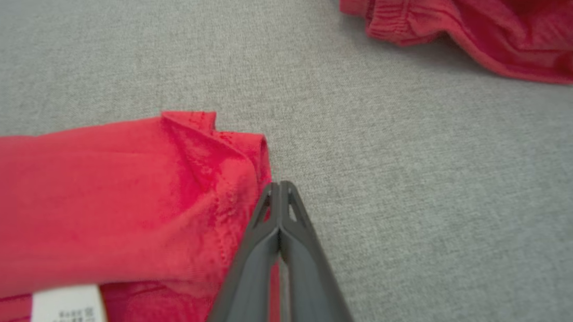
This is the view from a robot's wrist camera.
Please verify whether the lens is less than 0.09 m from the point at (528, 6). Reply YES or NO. NO.
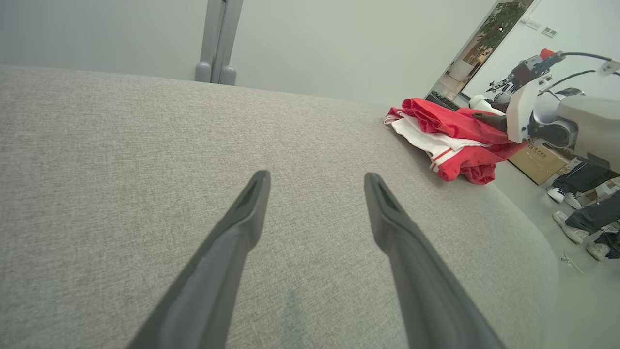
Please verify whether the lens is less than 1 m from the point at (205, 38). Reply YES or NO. YES.
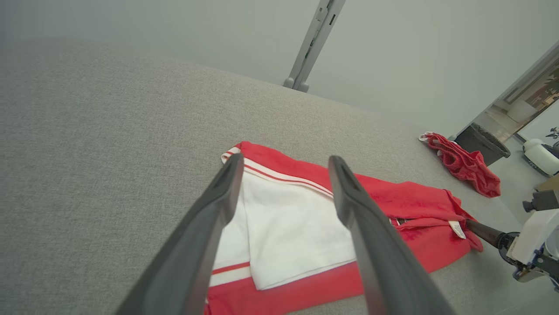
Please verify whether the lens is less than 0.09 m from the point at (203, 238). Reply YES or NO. YES.
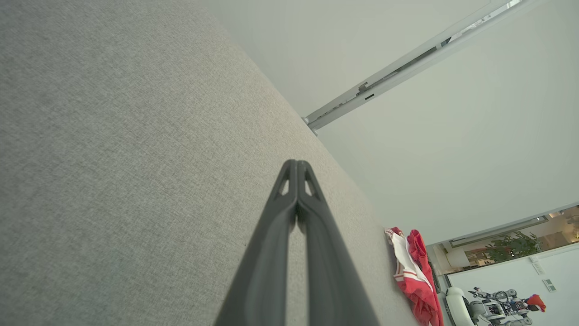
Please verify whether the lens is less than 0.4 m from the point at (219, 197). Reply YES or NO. YES.
